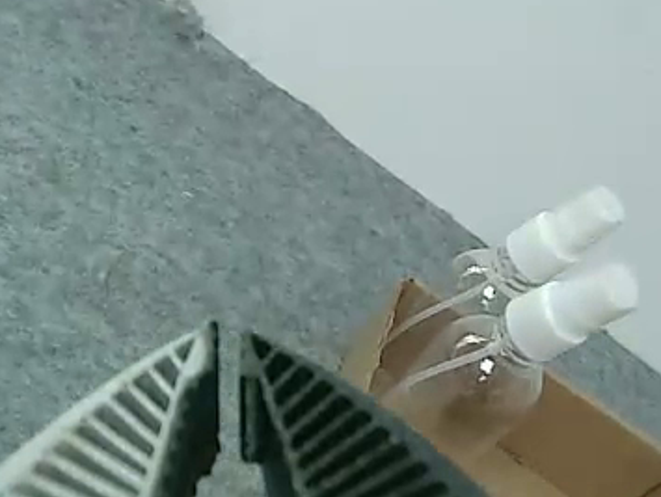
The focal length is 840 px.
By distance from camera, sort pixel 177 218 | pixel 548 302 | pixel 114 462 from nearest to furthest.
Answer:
pixel 114 462
pixel 548 302
pixel 177 218

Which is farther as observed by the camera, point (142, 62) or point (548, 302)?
point (142, 62)

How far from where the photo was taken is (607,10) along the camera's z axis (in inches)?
20.00

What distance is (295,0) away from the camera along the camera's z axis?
57.1cm

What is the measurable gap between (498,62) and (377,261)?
16.5cm

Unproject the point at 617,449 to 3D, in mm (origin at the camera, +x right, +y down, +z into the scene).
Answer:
(149, 104, 445)

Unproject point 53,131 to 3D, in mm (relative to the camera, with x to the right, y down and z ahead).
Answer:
(-140, -59, 420)

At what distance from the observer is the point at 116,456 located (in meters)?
0.099

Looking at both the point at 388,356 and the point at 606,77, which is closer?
the point at 388,356

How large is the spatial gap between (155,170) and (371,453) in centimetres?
35.8

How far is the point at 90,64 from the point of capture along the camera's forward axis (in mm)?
468

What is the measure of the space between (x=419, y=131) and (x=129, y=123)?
8.90 inches

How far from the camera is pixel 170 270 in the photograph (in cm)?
40.4

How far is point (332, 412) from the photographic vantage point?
0.114 meters

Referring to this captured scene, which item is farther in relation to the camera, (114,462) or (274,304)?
(274,304)

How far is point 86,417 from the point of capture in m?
0.105

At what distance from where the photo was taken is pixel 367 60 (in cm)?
58.1

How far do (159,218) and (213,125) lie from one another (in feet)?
0.305

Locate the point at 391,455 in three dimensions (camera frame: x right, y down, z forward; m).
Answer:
(0.007, 0.025, 0.103)

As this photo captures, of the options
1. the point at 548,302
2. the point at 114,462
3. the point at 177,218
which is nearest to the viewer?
the point at 114,462

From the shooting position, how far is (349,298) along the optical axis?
461mm

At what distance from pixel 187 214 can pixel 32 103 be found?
0.315 feet

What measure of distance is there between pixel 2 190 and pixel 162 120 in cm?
11.5
